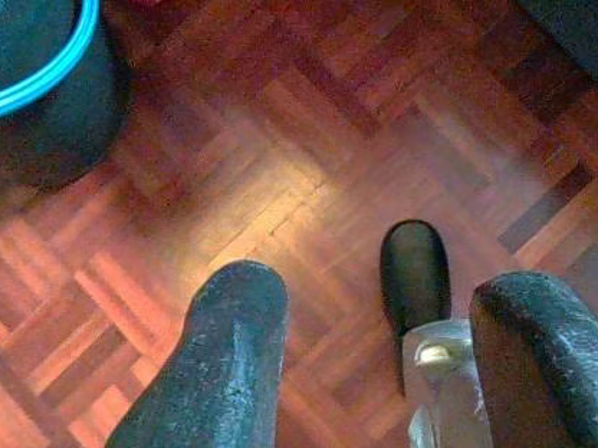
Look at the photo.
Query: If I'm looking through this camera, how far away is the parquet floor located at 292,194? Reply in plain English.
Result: 0.664 m or so.
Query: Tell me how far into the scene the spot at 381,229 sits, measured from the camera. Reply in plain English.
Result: Estimated at 0.648 m.
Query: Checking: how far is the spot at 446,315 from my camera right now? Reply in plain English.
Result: About 0.606 m.
